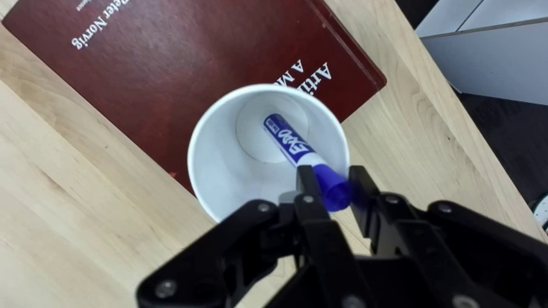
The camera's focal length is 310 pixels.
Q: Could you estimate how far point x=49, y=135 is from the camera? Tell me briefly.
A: 30.3 cm from the camera.
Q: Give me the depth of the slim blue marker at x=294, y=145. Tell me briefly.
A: Estimated at 20.1 cm.
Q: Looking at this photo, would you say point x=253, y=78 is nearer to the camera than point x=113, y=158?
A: Yep.
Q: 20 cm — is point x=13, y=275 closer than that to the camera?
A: Nope.
